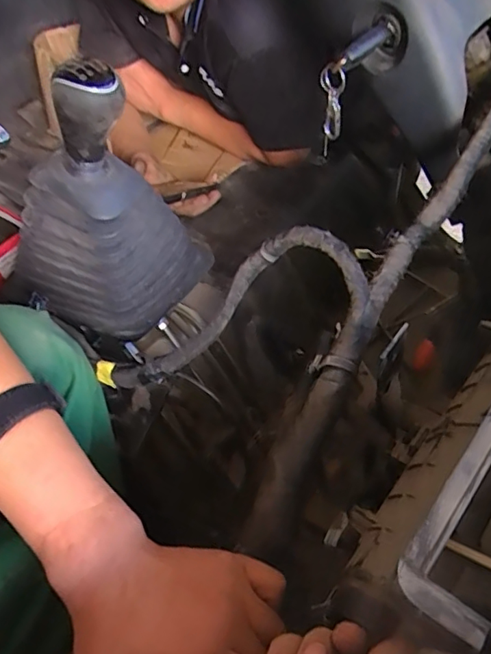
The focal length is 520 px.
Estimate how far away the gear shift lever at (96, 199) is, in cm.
48.3
